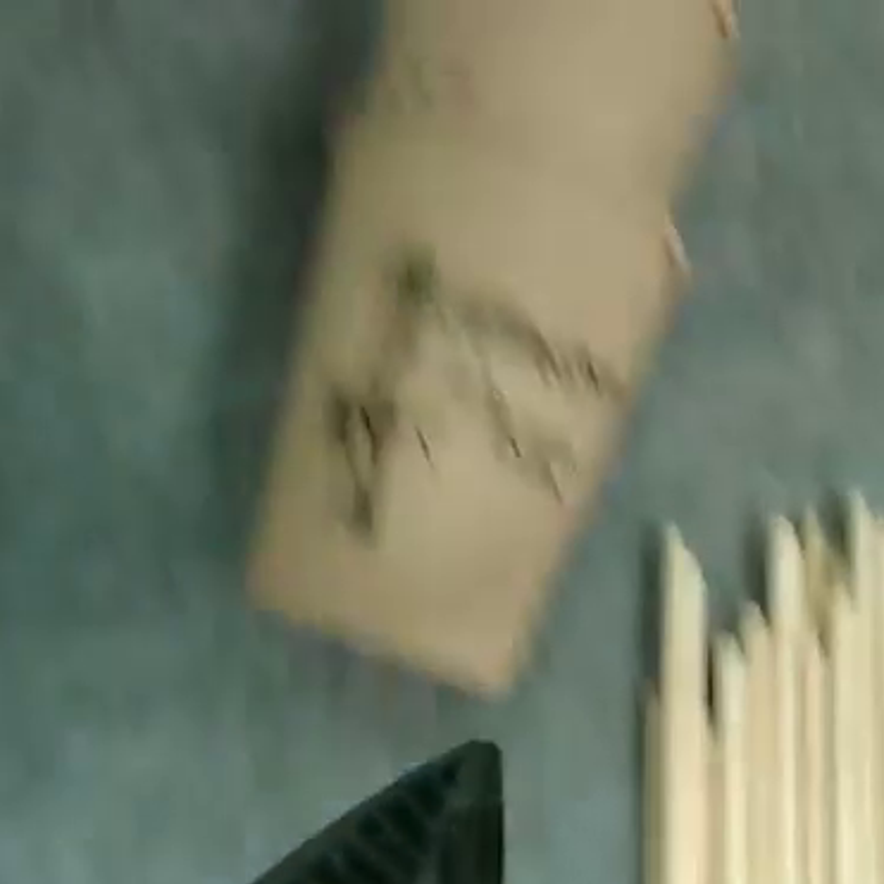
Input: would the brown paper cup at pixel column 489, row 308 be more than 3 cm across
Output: yes
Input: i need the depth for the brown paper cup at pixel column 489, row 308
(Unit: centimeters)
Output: 19.4 cm
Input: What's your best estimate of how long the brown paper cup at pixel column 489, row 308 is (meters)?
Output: 0.091 m
